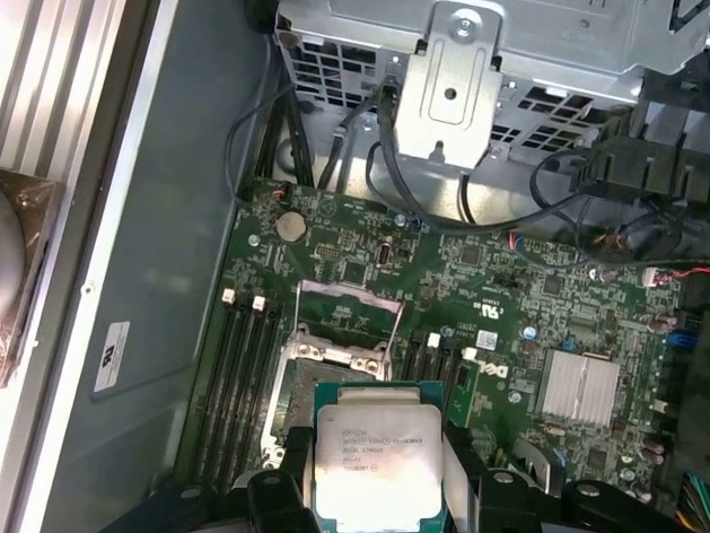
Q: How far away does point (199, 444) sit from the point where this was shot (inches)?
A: 11.7in from the camera.
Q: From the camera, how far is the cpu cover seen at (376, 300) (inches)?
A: Maybe 11.9in.
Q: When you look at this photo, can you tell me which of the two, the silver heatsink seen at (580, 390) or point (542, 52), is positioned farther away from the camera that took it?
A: I think the silver heatsink seen at (580, 390).
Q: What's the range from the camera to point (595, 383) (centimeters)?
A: It's 28.6cm away.
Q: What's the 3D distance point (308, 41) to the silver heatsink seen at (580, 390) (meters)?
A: Roughly 0.267m.
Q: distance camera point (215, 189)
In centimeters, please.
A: I'd estimate 26.7cm.
